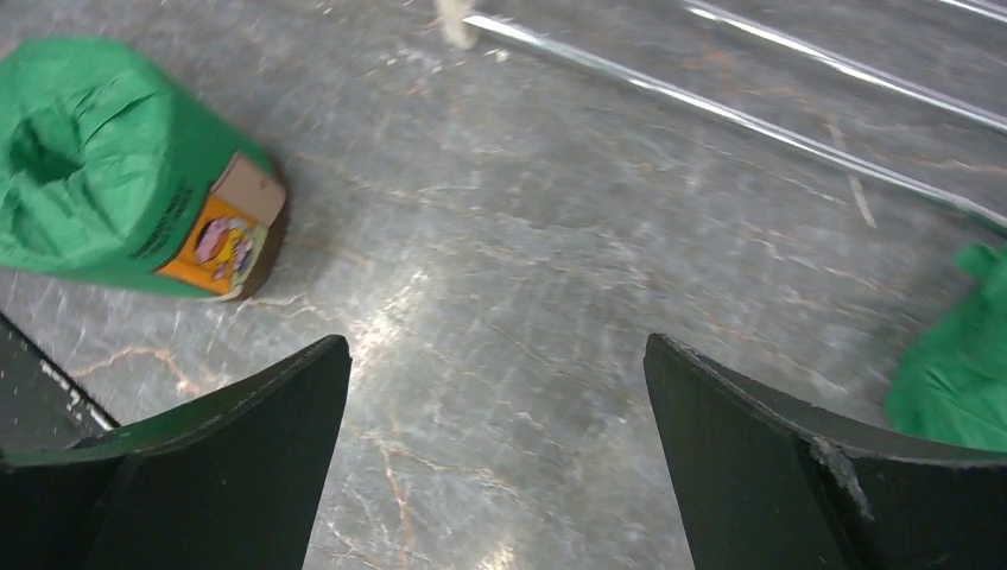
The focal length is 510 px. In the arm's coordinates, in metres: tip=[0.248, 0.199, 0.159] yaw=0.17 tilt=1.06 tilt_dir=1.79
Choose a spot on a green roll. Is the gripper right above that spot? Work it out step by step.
Green roll: at (120, 154)
Going straight down, the gripper lands at: (522, 360)
Gap right in the image ≈ -0.164 m
Gap up in the image ≈ 0.085 m
Image right, in the arm's axes = (cos(yaw), sin(yaw)) = (cos(0.17), sin(0.17)) = (0.986, 0.169)
Image up, in the arm's axes = (-sin(yaw), cos(yaw)) = (-0.169, 0.986)
Move = gap right × image right + gap up × image up = -0.164 × (0.986, 0.169) + 0.085 × (-0.169, 0.986) = (-0.176, 0.056) m
Goal = tip + move = (0.248, 0.199) + (-0.176, 0.056) = (0.072, 0.255) m
Distance to move = √((-0.176)² + 0.056²) = 0.185 m
Lined up (within 0.02 m)? 0.185 ≥ 0.02, so no
